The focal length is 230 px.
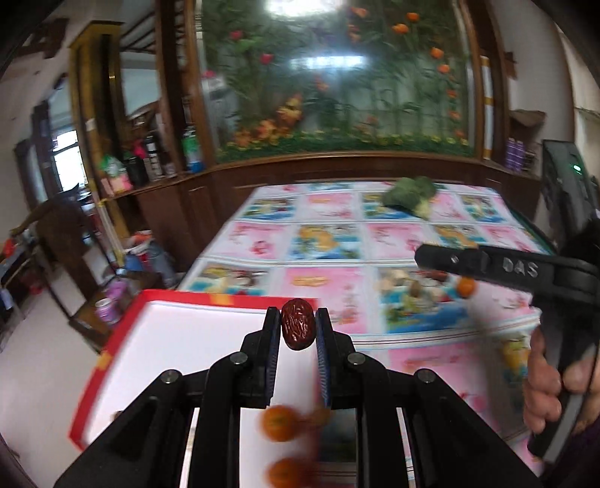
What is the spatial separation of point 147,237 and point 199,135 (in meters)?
0.90

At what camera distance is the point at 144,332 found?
261 mm

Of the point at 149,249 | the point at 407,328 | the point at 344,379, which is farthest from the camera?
the point at 149,249

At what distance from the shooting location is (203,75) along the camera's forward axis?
1.06 meters

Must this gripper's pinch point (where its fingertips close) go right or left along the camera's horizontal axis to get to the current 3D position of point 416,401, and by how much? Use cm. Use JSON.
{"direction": "right", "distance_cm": 3.9}

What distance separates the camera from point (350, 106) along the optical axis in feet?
3.73

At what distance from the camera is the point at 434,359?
0.21m

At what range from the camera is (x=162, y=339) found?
255 millimetres

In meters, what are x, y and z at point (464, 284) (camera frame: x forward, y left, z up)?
(0.265, -0.236, -0.044)

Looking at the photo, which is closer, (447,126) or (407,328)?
(407,328)

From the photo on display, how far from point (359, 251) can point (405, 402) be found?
347 mm

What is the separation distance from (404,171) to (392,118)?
34.2 centimetres

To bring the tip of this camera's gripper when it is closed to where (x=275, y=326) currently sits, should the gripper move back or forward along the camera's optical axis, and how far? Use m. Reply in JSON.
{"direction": "back", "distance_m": 0.026}

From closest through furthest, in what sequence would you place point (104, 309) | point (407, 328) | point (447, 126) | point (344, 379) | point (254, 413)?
1. point (344, 379)
2. point (254, 413)
3. point (407, 328)
4. point (104, 309)
5. point (447, 126)

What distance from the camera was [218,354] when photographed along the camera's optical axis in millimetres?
240

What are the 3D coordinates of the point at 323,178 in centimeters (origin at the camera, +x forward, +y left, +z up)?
(131.8, -15.2, 44.6)

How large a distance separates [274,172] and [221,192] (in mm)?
403

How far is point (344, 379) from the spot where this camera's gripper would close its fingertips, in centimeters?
6.2

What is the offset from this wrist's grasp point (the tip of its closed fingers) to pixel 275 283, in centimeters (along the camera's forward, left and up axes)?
(22.5, 3.4, -1.1)

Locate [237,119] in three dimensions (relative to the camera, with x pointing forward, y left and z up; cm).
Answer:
(124.5, 37.8, 84.2)

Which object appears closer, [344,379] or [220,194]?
[344,379]

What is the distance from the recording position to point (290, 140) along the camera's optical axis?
1.29m

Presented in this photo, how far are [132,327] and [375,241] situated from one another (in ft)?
1.42

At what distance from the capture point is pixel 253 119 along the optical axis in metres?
1.23

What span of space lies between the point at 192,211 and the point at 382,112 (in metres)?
1.37

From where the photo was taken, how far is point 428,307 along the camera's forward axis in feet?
0.89

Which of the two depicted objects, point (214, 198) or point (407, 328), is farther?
point (214, 198)
